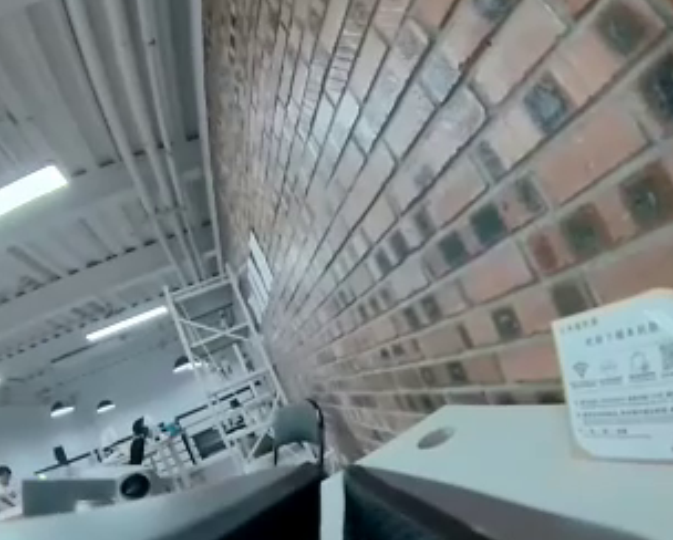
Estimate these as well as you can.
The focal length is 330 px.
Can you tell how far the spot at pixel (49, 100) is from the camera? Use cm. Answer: About 156.2 centimetres.
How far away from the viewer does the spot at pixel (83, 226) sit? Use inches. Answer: That's 108.8 inches.
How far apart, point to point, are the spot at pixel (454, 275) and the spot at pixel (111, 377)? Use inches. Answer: Close to 216.3 inches.
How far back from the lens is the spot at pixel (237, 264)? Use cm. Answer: That's 252.9 centimetres.
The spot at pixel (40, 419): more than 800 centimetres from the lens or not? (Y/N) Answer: N.
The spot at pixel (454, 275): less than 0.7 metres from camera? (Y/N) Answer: Y.
